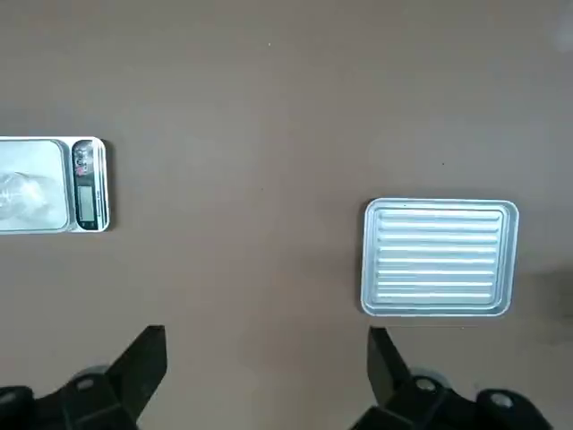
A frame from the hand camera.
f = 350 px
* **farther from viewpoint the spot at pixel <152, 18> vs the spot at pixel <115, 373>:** The spot at pixel <152, 18>
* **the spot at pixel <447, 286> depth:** 59 cm
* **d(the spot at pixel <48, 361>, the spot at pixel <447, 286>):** 69 cm
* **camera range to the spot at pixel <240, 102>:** 54 cm
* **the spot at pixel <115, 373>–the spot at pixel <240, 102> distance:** 50 cm
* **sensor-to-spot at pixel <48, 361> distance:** 59 cm
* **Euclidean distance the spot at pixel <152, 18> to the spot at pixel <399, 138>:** 43 cm
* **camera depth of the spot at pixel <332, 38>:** 54 cm
